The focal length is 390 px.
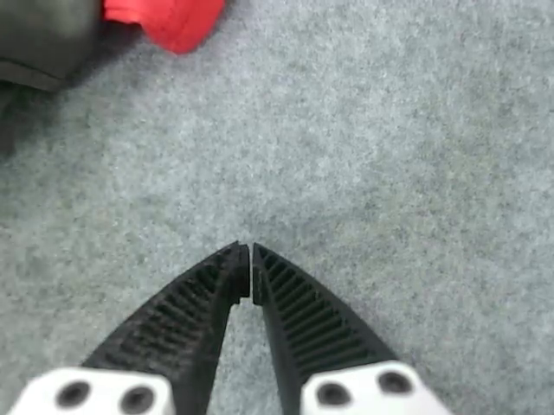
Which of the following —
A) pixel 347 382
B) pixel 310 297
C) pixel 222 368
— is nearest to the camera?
pixel 347 382

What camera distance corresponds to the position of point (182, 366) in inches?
3.05

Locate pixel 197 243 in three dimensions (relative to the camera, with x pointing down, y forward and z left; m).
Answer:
(0.014, 0.135, 0.026)

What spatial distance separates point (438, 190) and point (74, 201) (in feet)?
0.416

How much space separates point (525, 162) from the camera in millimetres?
142

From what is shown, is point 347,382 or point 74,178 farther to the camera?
point 74,178

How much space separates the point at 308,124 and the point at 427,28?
5.6 cm

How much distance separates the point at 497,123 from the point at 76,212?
5.97 inches

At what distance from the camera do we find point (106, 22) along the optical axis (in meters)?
0.138

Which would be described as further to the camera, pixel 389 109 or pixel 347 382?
pixel 389 109

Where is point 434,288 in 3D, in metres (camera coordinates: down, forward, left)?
(0.030, 0.137, -0.056)

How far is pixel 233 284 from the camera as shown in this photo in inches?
4.43

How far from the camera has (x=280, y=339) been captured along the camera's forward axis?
8.9cm

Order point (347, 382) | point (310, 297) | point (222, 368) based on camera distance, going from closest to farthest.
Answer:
point (347, 382) < point (310, 297) < point (222, 368)

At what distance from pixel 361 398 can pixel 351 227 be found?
7.5cm

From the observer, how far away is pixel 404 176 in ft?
0.457

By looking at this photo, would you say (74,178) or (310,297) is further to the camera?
(74,178)

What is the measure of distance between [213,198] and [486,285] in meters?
0.100

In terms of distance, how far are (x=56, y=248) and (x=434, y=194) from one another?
0.132 metres

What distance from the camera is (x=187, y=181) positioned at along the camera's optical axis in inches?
5.37

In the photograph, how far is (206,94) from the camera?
0.138m

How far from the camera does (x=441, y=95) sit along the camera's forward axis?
0.466 ft

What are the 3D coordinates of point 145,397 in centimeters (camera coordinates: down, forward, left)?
(3.3, 6.7, 2.2)
